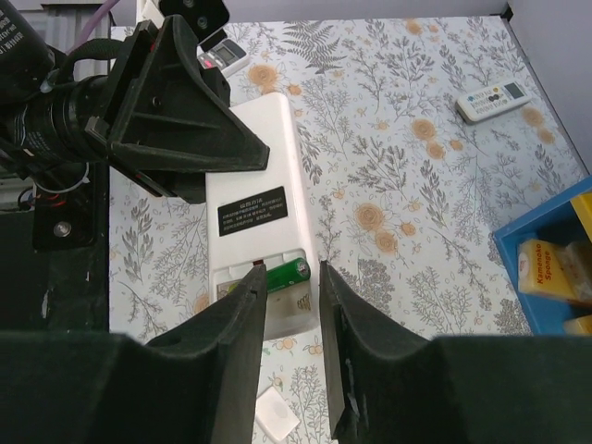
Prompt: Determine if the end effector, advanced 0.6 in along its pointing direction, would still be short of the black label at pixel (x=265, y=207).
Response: Yes.

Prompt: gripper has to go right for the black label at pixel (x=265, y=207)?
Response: No.

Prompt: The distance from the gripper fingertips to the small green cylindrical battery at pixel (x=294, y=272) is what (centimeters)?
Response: It measures 0.9 cm.

